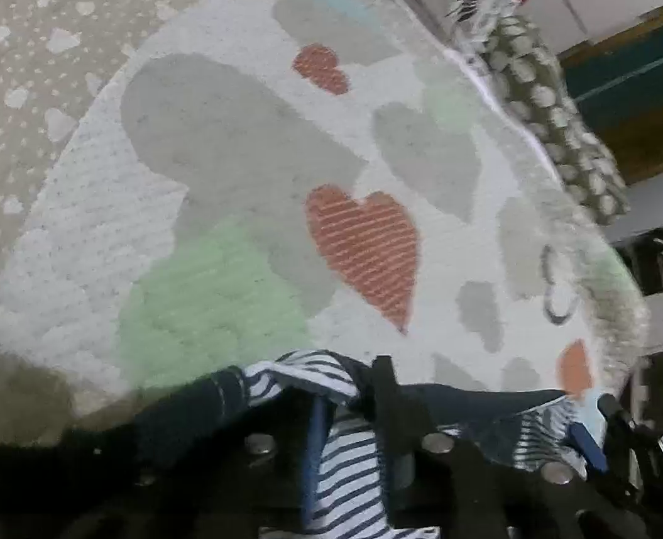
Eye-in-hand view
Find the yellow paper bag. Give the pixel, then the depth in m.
I can't find the yellow paper bag in this picture.

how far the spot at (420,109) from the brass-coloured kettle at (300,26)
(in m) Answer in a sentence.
This photo doesn't show any brass-coloured kettle.

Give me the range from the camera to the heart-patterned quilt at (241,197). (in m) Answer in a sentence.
That's 0.180 meters.

